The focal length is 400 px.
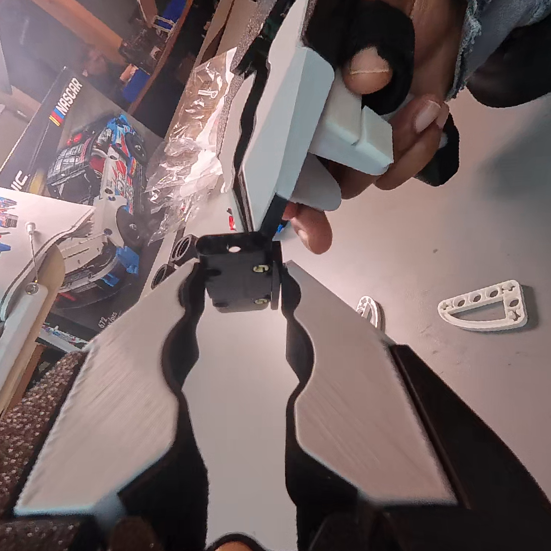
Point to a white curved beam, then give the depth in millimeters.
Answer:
[483,307], 207 millimeters

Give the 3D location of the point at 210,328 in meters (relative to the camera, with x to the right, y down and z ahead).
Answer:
(-0.070, 0.060, 0.422)

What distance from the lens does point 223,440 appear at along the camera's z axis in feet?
1.022

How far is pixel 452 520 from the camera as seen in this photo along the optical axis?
2.34 inches

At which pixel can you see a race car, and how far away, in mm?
(99, 166), 676 mm

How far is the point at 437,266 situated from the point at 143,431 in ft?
0.686

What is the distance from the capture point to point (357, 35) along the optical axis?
155mm

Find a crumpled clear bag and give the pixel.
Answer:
(191, 141)

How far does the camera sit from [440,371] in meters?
0.206

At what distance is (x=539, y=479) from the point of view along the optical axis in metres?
0.153

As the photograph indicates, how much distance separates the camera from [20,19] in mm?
3927

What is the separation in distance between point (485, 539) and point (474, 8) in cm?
22.8

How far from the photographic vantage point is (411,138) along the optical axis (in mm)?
201

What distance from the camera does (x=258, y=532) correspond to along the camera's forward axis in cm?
23.8

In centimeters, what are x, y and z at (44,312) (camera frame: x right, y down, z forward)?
(-23.5, 4.0, 39.3)

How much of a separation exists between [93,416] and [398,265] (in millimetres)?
224
